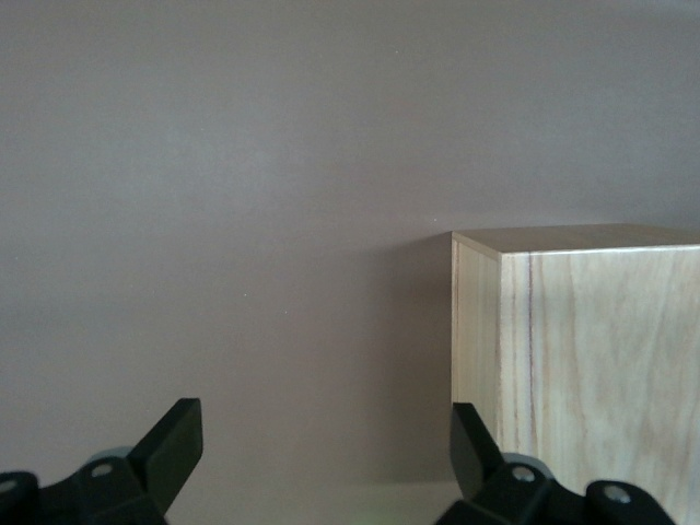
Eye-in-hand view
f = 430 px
Query: How far must I translate sideways so my jaws align with the wooden box at x=576, y=317?
A: 9.2 in left B: 9.2 in right
Result: B
Query: Tell me how much farther the gripper must advance to line up with the wooden box at x=576, y=317.
A: 59.1 in B: 10.2 in C: 18.3 in D: 32.9 in
Result: B
